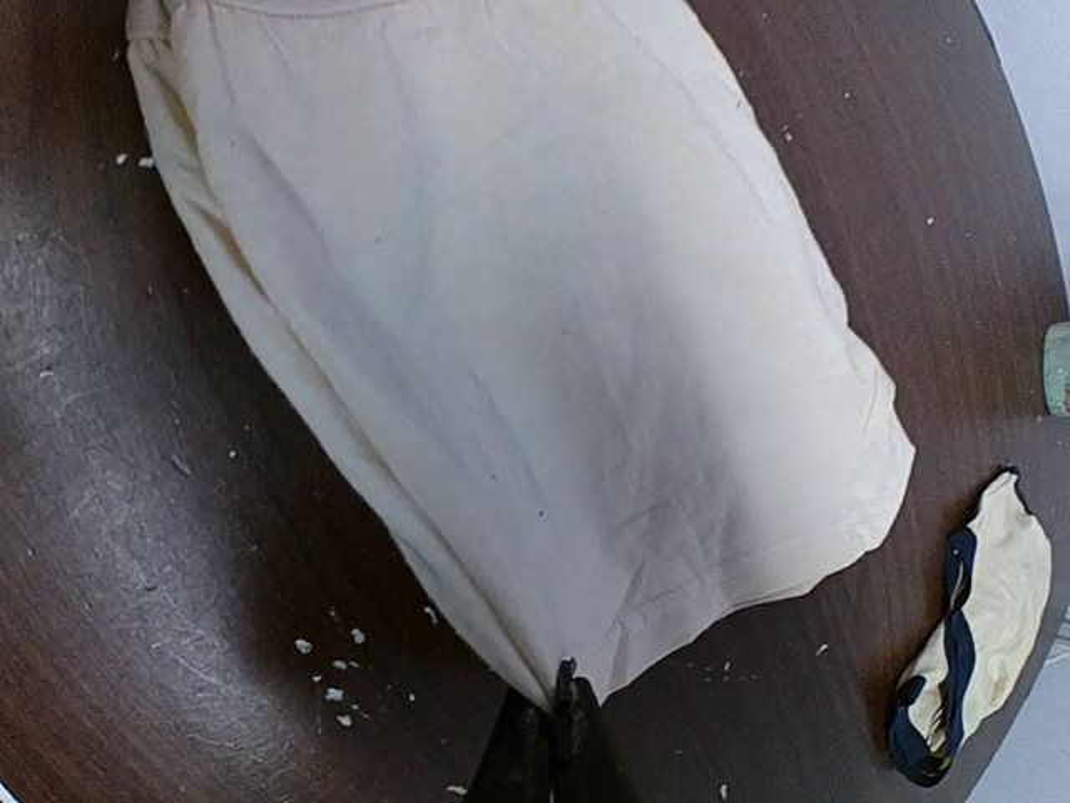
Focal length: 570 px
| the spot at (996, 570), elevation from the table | 1.5 cm |
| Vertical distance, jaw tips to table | 4.4 cm |
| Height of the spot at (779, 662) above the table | 0.0 cm |
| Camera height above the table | 12.6 cm |
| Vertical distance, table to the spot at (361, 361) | 1.7 cm |
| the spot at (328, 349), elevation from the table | 1.9 cm |
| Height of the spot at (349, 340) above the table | 1.6 cm |
